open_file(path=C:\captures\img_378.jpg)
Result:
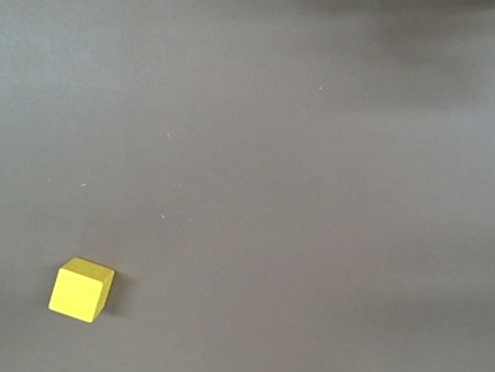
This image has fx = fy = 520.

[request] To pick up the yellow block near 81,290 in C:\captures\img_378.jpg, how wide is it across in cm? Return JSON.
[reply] {"result_cm": 5.8}
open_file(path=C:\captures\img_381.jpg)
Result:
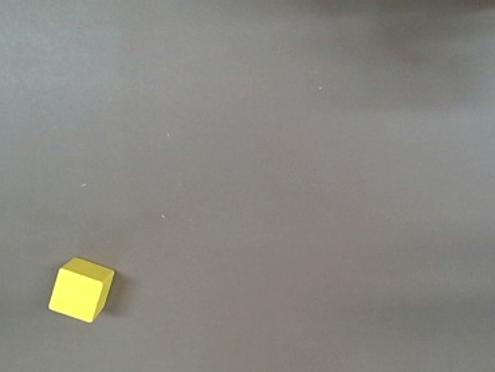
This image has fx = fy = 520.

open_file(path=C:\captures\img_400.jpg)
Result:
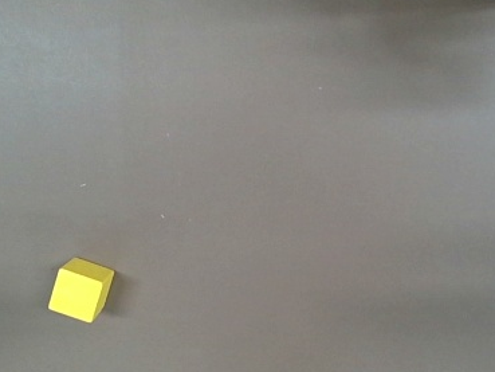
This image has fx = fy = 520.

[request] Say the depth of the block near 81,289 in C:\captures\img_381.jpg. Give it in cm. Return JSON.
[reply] {"result_cm": 55.4}
